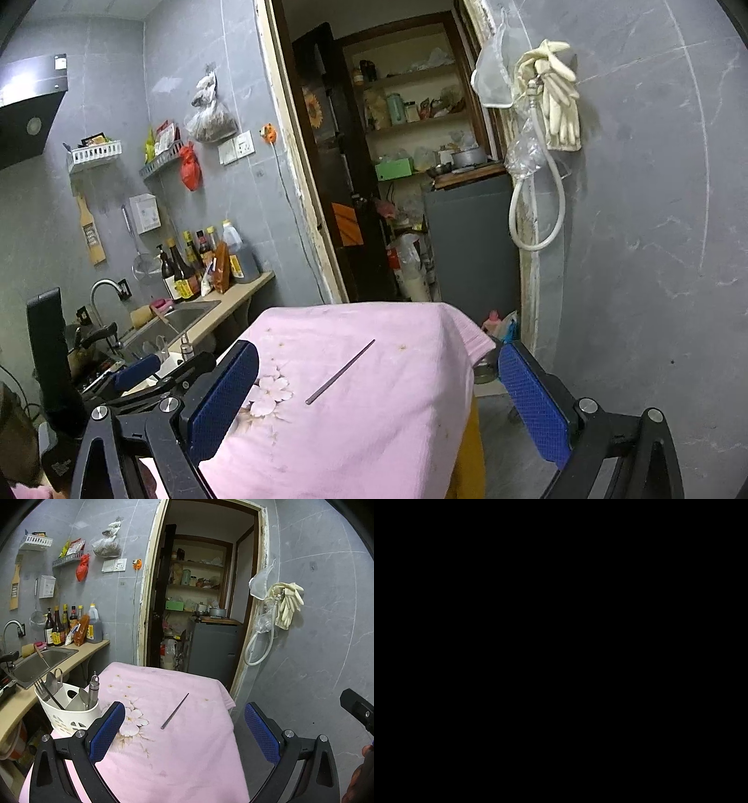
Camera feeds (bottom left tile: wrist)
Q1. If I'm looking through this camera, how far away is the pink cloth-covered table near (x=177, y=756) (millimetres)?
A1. About 268 millimetres from the camera.

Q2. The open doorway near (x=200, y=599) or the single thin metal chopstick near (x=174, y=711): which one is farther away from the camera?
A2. The open doorway is further away.

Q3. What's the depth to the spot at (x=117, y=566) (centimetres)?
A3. That's 67 centimetres.

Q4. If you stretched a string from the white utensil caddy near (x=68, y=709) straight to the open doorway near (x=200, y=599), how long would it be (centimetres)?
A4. I get 211 centimetres.

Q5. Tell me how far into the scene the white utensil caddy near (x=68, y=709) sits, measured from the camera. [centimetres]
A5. The white utensil caddy near (x=68, y=709) sits about 19 centimetres away.

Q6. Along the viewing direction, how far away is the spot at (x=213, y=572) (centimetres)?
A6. Estimated at 182 centimetres.

